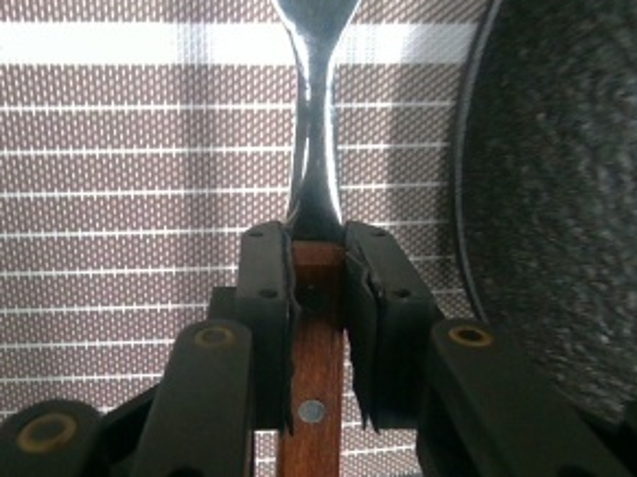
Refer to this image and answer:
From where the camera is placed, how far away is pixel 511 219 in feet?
0.500

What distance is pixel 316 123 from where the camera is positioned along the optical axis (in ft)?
0.351

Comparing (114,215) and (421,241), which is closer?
(114,215)

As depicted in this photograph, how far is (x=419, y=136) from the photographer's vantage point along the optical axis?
0.508 feet

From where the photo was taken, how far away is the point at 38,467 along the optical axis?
0.048m

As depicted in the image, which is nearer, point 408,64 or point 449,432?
point 449,432

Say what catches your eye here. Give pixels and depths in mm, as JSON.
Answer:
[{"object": "wooden handle", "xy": [311, 331], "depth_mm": 96}]

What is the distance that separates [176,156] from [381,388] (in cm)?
9.6

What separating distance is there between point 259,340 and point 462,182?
0.086 meters

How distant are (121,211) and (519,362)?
0.392 feet

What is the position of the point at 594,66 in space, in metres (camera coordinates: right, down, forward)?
(0.080, -0.051, 0.147)

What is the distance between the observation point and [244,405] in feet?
0.190

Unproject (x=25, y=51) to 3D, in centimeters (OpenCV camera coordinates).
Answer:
(-8.3, -5.3, 12.5)

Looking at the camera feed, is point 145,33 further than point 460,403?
Yes

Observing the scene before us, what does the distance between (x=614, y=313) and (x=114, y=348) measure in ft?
0.566

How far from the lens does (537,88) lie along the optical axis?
142 mm

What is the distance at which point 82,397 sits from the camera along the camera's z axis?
6.28 inches

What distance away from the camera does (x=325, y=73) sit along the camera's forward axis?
0.103 metres
